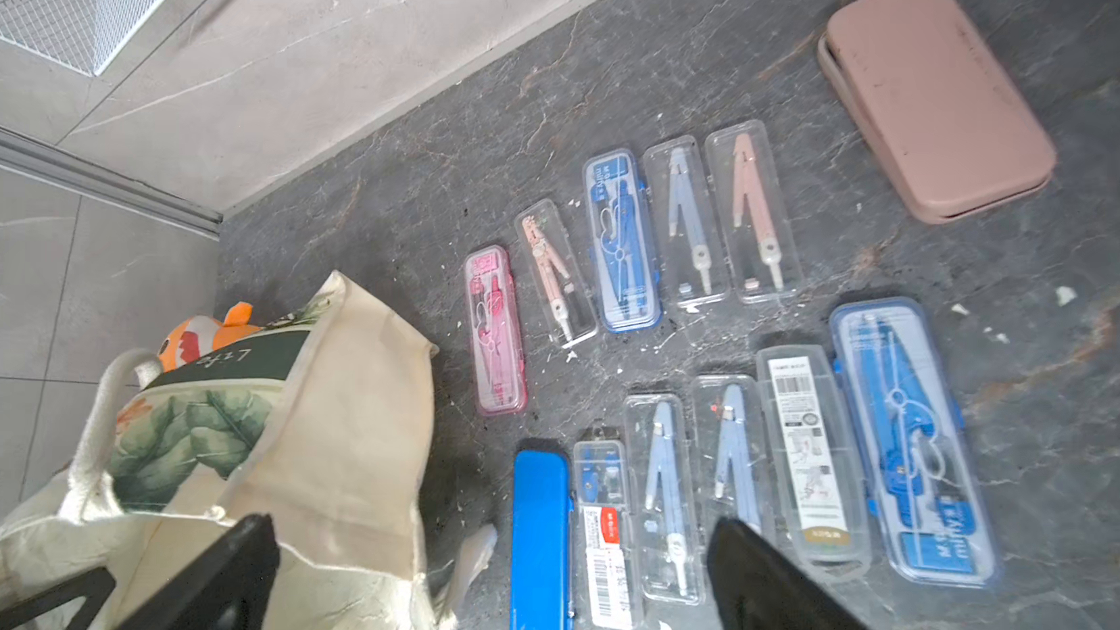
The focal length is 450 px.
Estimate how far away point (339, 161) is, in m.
0.676
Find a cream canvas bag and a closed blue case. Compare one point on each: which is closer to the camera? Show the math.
Cream canvas bag: at (323, 435), depth ≈ 31.5 cm
Closed blue case: at (541, 560), depth ≈ 38.2 cm
Comparison: 31.5 < 38.2
Closer to the camera: cream canvas bag
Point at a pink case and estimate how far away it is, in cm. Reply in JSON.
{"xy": [933, 98], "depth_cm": 31.7}
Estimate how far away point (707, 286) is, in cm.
38.1
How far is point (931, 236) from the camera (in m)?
0.319
